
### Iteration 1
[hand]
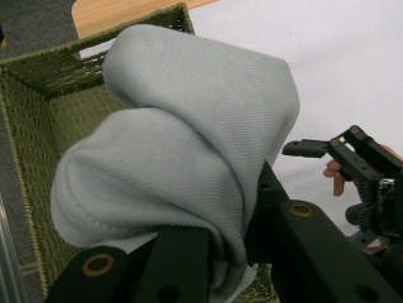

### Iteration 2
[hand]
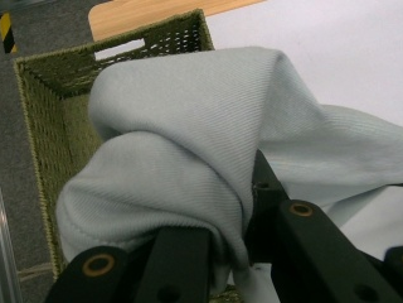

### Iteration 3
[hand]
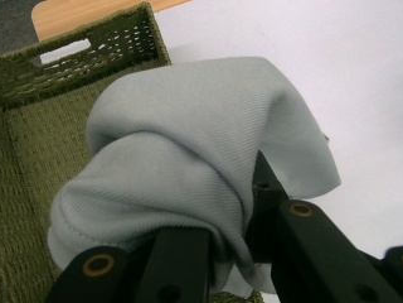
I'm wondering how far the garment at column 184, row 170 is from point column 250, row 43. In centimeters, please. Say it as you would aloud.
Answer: forty-three centimetres
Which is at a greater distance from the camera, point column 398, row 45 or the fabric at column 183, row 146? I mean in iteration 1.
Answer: point column 398, row 45
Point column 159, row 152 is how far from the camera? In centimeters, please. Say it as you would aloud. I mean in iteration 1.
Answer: seven centimetres
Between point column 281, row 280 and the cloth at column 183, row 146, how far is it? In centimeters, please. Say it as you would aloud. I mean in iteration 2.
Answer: four centimetres
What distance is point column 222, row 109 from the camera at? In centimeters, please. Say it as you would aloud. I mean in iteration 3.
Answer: eight centimetres
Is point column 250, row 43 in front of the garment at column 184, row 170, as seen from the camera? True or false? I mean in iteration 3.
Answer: false
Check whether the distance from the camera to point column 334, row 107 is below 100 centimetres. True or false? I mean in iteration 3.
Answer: true
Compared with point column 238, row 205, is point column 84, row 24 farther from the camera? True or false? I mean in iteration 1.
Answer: true
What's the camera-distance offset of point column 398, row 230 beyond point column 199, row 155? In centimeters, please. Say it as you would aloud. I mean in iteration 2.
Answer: thirty-six centimetres
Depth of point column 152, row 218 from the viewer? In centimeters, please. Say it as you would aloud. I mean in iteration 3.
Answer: seven centimetres
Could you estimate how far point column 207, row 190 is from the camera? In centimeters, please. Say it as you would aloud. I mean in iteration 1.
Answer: seven centimetres
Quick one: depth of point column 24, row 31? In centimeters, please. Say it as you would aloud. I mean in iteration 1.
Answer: one hundred fifteen centimetres
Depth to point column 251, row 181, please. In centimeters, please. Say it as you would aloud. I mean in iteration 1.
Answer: eight centimetres
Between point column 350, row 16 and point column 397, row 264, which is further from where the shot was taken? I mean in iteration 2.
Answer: point column 350, row 16
